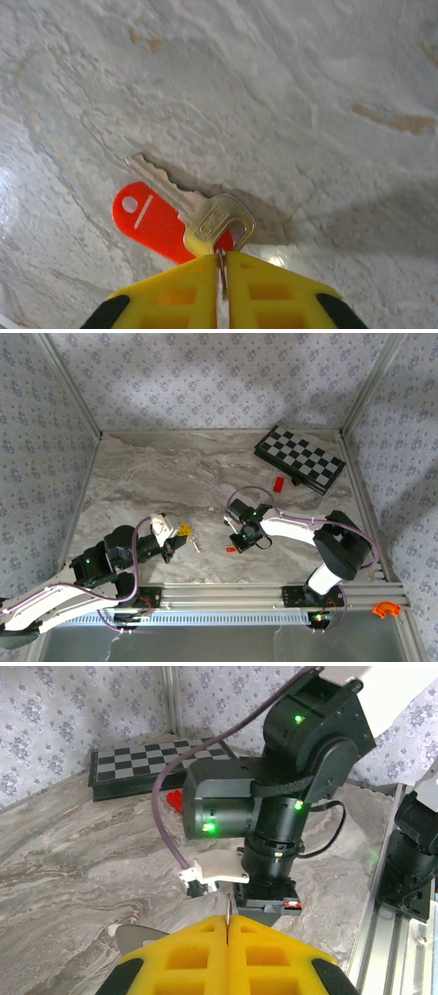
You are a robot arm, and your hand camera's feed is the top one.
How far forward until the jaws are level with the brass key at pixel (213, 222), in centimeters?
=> Depth-wise, along the approach, the brass key at pixel (213, 222) lies in front of the fingers by 0.9 centimeters.
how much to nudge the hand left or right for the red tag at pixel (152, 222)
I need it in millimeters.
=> The off-center distance of the red tag at pixel (152, 222) from the gripper centerline is 27 millimeters to the left.
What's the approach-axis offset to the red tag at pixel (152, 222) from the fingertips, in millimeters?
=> Counting only the direction the gripper points, the red tag at pixel (152, 222) is ahead of the jaw tips by 14 millimeters.
